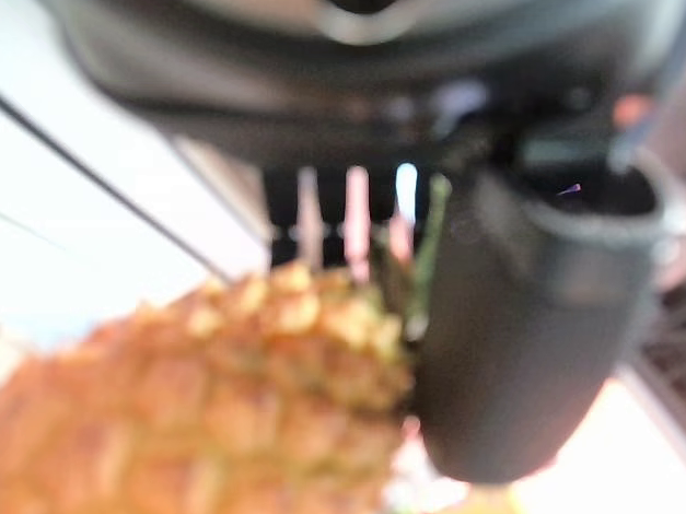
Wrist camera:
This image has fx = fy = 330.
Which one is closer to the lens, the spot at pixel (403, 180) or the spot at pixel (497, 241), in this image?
spot at pixel (497, 241)
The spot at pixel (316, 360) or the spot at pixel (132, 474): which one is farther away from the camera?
spot at pixel (316, 360)
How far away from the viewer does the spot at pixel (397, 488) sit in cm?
23.7
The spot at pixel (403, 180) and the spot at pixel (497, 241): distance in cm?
7.5
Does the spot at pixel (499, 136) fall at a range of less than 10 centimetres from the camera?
Yes
